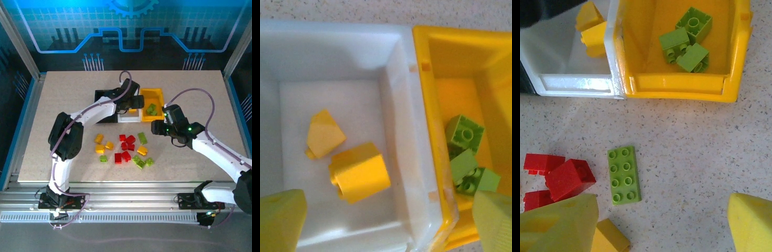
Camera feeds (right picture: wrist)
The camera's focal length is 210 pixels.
Q1. Does the flat green plate at <624, 174> have a width larger than 2.9 in? Return a boolean.
A1. false

Q2. Estimate depth: the flat green plate at <624, 174>. In inches, please. A rough figure will do. Leave out the unit.
A2. 9

